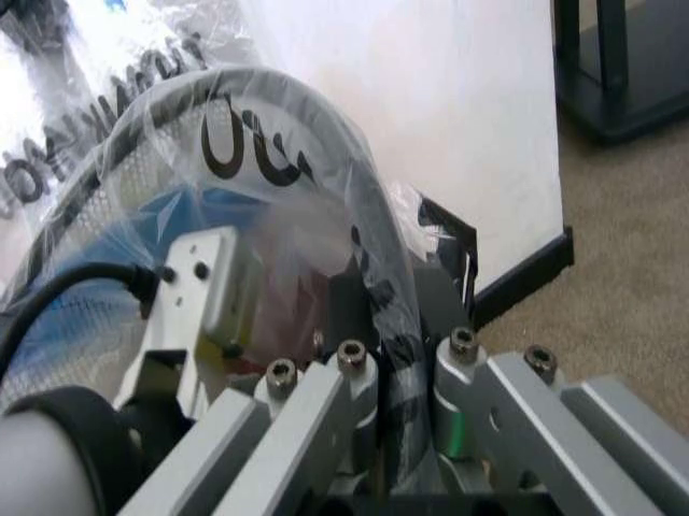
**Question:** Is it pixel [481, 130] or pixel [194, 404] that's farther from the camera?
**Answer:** pixel [481, 130]

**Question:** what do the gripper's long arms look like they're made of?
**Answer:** they look like they're made of silvery metal.

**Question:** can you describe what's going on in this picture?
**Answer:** a silver gripper is at the rim of a mesh bin lined with a clear plastic bag that has dark lettering printed on it. there's something blue and something reddish inside the bin. a white panel with a black bottom edge stands behind it on a brownish carpet.

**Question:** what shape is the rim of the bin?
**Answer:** it's curved, like part of a circle or oval.

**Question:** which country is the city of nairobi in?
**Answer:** nairobi is in kenya.

